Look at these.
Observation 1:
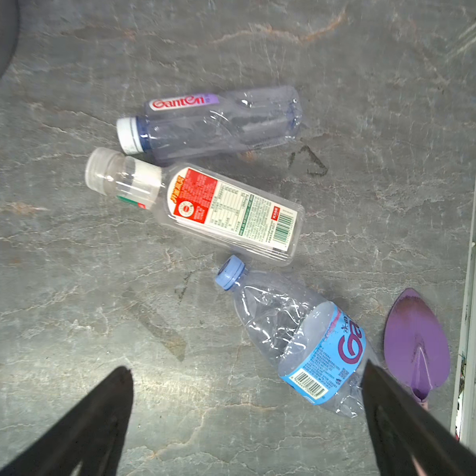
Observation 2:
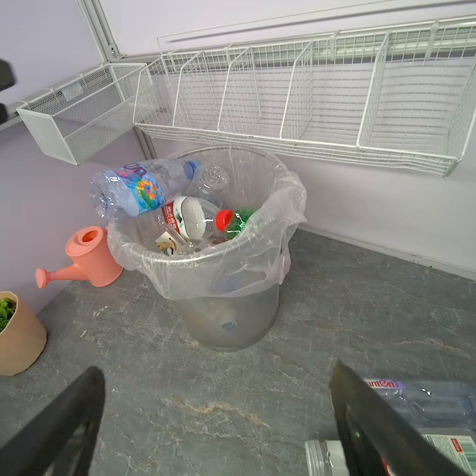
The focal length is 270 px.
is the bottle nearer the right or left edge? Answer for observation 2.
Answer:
left
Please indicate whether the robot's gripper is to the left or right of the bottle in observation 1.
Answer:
left
